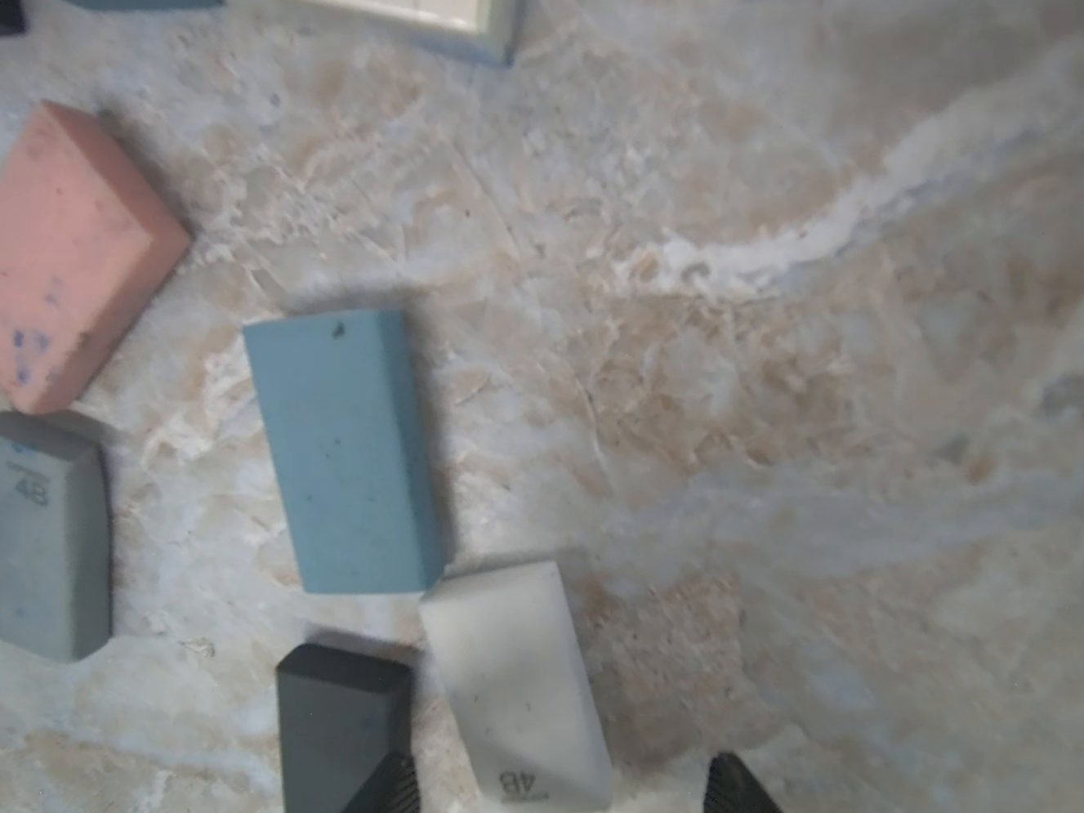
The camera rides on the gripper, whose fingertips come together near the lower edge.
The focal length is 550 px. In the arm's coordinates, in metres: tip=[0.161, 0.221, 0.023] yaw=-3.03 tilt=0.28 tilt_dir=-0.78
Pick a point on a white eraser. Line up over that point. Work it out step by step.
White eraser: at (495, 619)
Spot straight below the gripper: (573, 763)
Gap right in the picture ≈ -0.014 m
Gap up in the picture ≈ 0.026 m
Picture right, in the arm's axes = (cos(yaw), sin(yaw)) = (cos(-3.03), sin(-3.03)) = (-0.994, -0.111)
Picture up, in the arm's axes = (-sin(yaw), cos(yaw)) = (0.111, -0.994)
Move = gap right × picture right + gap up × picture up = -0.014 × (-0.994, -0.111) + 0.026 × (0.111, -0.994) = (0.017, -0.024) m
Goal = tip + move = (0.161, 0.221) + (0.017, -0.024) = (0.178, 0.197) m
Distance to move = √(0.017² + (-0.024)²) = 0.029 m
Lined up before the move (within 0.02 m)? 0.029 ≥ 0.02, so no
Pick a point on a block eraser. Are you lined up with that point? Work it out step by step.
Block eraser: at (332, 364)
Spot straight below the gripper: (573, 763)
Gap right in the picture ≈ -0.039 m
Gap up in the picture ≈ 0.066 m
Picture right, in the arm's axes = (cos(yaw), sin(yaw)) = (cos(-3.03), sin(-3.03)) = (-0.994, -0.111)
Picture up, in the arm's axes = (-sin(yaw), cos(yaw)) = (0.111, -0.994)
Move = gap right × picture right + gap up × picture up = -0.039 × (-0.994, -0.111) + 0.066 × (0.111, -0.994) = (0.046, -0.061) m
Goal = tip + move = (0.161, 0.221) + (0.046, -0.061) = (0.207, 0.160) m
Distance to move = √(0.046² + (-0.061)²) = 0.076 m
Lined up (within 0.02 m)? 0.076 ≥ 0.02, so no
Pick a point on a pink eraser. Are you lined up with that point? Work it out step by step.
Pink eraser: at (70, 252)
Spot straight below the gripper: (573, 763)
Gap right in the picture ≈ -0.082 m
Gap up in the picture ≈ 0.082 m
Picture right, in the arm's axes = (cos(yaw), sin(yaw)) = (cos(-3.03), sin(-3.03)) = (-0.994, -0.111)
Picture up, in the arm's axes = (-sin(yaw), cos(yaw)) = (0.111, -0.994)
Move = gap right × picture right + gap up × picture up = -0.082 × (-0.994, -0.111) + 0.082 × (0.111, -0.994) = (0.091, -0.072) m
Goal = tip + move = (0.161, 0.221) + (0.091, -0.072) = (0.252, 0.149) m
Distance to move = √(0.091² + (-0.072)²) = 0.116 m
Lined up (within 0.02 m)? 0.116 ≥ 0.02, so no
